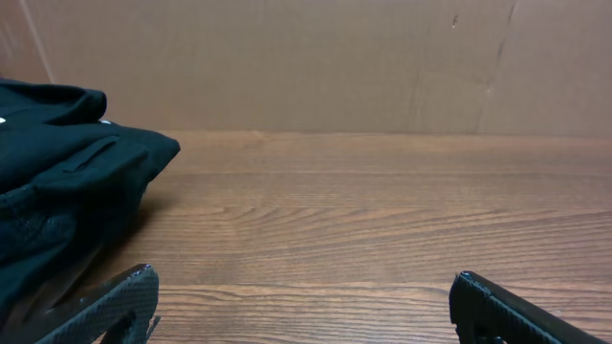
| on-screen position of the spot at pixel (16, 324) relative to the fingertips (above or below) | below |
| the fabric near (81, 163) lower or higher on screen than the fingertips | higher |
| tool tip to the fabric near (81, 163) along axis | 142 mm |
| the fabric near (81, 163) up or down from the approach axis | down |
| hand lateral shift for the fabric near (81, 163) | 172 mm left |
